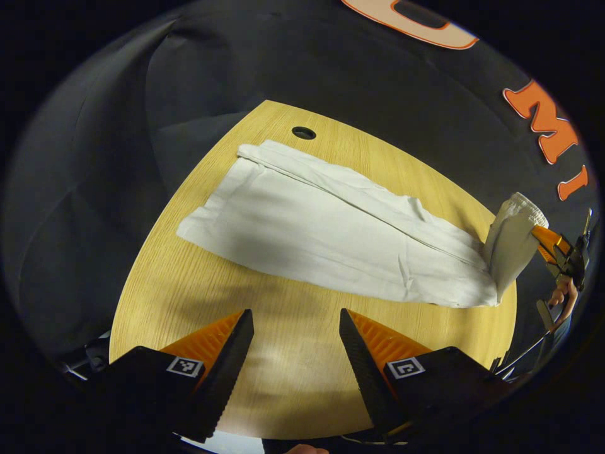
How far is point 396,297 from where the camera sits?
0.260m

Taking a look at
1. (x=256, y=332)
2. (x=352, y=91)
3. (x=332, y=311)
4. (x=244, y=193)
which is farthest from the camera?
(x=352, y=91)

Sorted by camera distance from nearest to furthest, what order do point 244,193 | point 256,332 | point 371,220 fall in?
point 256,332, point 244,193, point 371,220

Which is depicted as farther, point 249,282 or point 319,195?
point 319,195

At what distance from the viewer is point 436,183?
501mm

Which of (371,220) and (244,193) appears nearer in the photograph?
(244,193)

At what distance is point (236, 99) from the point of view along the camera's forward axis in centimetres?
41.1

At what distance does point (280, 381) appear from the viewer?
162mm

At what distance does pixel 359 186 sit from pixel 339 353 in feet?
1.024

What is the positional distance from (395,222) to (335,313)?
8.49 inches

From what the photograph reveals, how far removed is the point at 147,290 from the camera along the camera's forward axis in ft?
0.556

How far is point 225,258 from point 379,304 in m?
0.216

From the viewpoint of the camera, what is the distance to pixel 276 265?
23.6 centimetres

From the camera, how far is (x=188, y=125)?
1.288ft

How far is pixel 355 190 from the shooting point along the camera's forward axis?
1.128 feet

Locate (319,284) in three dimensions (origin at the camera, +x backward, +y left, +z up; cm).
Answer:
(-23.9, -2.2, -8.0)

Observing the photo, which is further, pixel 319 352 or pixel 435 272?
pixel 435 272

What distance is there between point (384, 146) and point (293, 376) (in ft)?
2.008

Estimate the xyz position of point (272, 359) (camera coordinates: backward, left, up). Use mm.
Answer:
(-175, 32, -166)

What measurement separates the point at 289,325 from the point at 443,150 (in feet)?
2.132

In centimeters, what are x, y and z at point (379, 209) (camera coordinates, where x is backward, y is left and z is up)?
(-34.2, -13.7, 3.7)

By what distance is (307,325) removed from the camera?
0.208 m

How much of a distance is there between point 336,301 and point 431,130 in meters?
0.554
